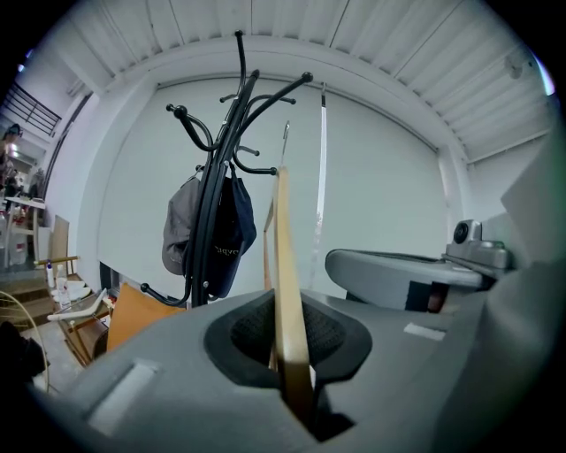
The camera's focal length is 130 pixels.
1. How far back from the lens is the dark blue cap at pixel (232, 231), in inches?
about 11.1 inches
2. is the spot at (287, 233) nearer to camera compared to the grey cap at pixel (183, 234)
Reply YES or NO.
YES
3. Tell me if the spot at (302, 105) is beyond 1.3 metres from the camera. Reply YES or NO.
NO
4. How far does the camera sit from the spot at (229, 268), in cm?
about 26.8 centimetres
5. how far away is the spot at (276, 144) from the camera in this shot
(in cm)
about 77.8 centimetres
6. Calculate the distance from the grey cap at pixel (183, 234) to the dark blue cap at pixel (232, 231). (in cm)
about 11.5 centimetres
